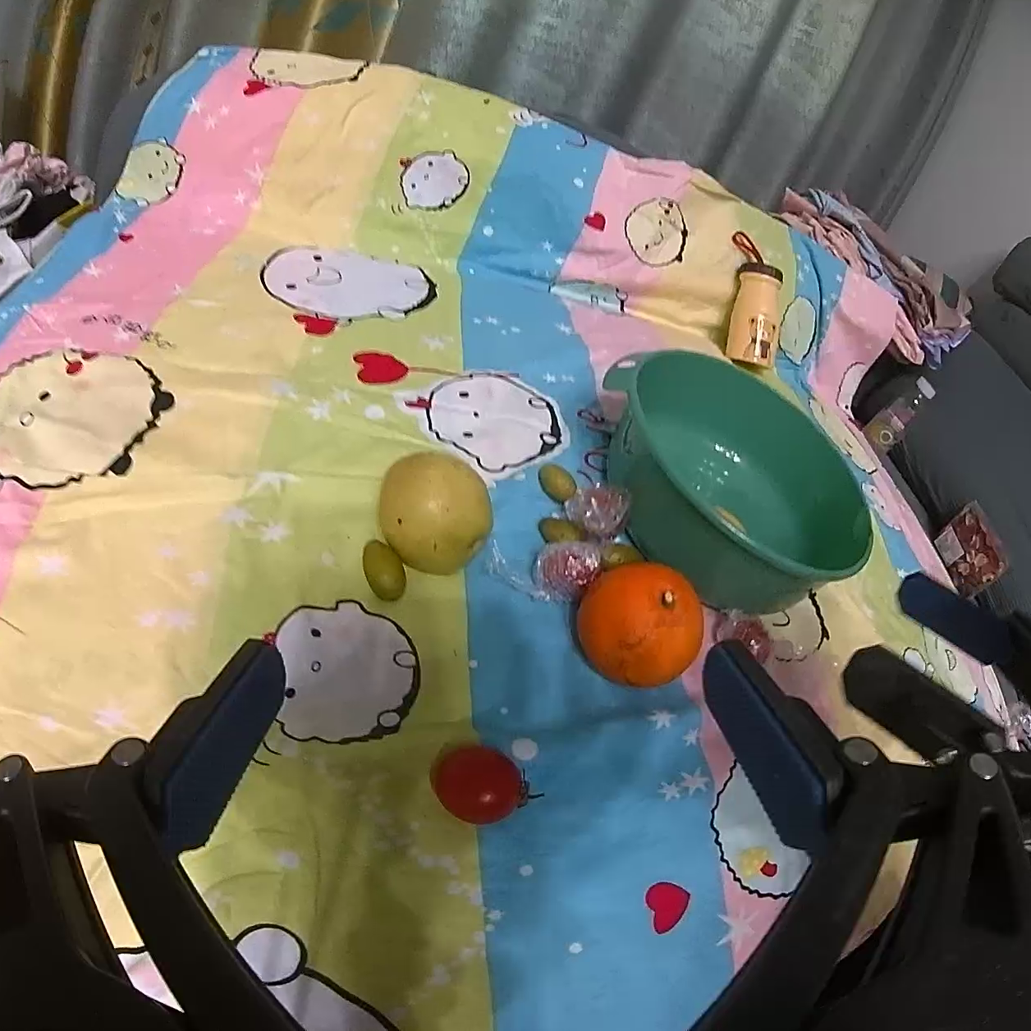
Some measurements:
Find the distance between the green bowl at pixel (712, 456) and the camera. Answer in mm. 395 mm
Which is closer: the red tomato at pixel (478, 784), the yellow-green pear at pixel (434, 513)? the red tomato
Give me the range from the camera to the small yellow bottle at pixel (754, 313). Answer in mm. 558 mm
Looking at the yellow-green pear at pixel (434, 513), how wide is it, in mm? 54 mm
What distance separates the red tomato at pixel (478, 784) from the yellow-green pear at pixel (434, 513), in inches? 4.7 in
